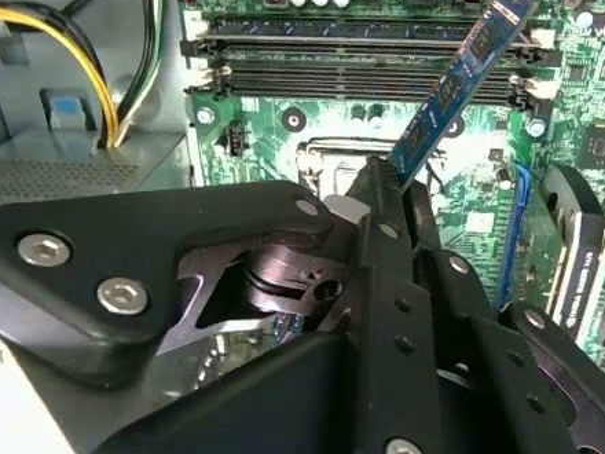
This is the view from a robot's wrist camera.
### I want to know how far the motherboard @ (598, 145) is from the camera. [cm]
around 24 cm

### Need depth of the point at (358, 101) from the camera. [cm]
around 25 cm

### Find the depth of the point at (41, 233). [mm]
around 80 mm

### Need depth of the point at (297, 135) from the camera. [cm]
around 27 cm

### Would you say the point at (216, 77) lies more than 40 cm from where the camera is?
no

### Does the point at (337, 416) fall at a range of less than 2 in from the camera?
no

